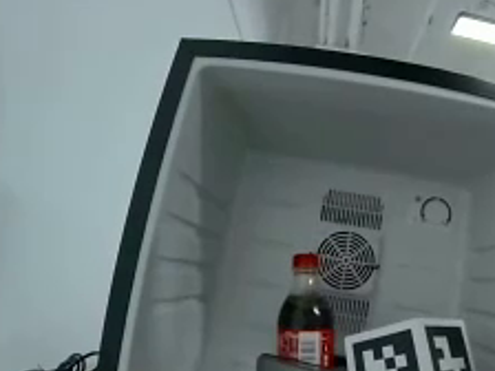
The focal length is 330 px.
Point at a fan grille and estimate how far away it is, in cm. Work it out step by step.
Position in the image: (345, 257)
Endpoints: (348, 232), (348, 290)
Span in the image = 290 − 232 = 58 px
Actual span ≈ 7.9 cm
Distance = focal length × actual span ÷ span in the image = 330 × 7.9 ÷ 58 = 44.9 cm
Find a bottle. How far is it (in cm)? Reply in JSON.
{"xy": [308, 319], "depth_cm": 33.8}
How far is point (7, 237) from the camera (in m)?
0.508
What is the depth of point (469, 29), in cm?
200.4
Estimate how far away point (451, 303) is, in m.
0.438
